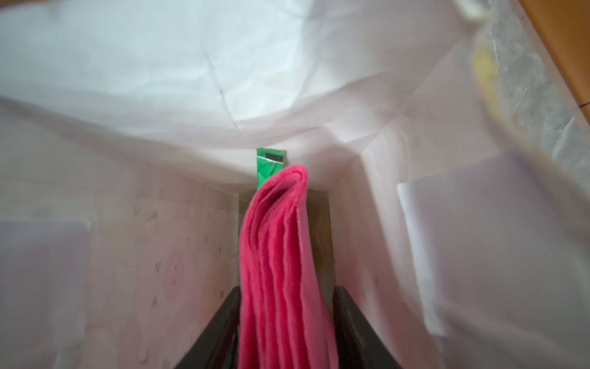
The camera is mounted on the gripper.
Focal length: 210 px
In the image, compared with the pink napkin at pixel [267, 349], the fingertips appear higher.
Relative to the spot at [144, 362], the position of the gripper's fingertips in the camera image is higher.
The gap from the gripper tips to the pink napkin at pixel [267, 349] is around 0.034 metres.
